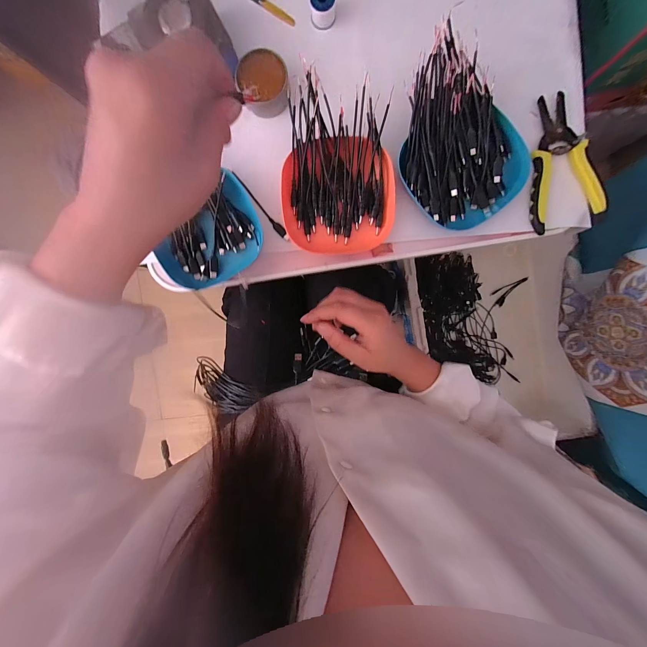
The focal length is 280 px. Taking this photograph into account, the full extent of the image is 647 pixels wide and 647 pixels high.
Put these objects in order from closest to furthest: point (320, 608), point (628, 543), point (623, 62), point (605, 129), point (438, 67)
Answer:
1. point (320, 608)
2. point (628, 543)
3. point (438, 67)
4. point (623, 62)
5. point (605, 129)

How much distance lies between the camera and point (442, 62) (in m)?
0.310

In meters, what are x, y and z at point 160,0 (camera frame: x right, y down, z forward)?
(-0.174, -0.345, 0.299)

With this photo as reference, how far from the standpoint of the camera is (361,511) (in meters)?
0.193

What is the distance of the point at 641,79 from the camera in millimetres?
532

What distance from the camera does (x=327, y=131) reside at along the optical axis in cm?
33.3

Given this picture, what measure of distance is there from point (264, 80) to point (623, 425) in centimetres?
90.4

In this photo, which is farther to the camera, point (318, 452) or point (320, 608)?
point (318, 452)

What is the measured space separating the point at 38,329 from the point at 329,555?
0.227 meters

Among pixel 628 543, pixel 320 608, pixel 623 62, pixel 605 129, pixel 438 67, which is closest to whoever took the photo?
pixel 320 608

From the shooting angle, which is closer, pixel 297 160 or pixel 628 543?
pixel 628 543

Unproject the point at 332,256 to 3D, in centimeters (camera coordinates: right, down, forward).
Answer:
(1.3, -9.2, 38.8)

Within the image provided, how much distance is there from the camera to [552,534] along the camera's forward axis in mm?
180

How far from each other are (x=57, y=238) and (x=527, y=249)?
3.311ft

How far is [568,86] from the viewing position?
0.348 meters

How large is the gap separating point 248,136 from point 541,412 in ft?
3.526

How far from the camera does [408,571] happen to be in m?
0.161

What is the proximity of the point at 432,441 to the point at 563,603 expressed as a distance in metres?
0.116

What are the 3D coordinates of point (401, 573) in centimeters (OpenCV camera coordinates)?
(4.5, 14.3, 16.1)

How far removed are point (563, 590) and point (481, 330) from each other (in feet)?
2.600

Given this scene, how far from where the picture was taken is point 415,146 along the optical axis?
1.102 ft

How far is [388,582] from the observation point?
0.159 metres

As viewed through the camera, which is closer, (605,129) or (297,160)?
(297,160)
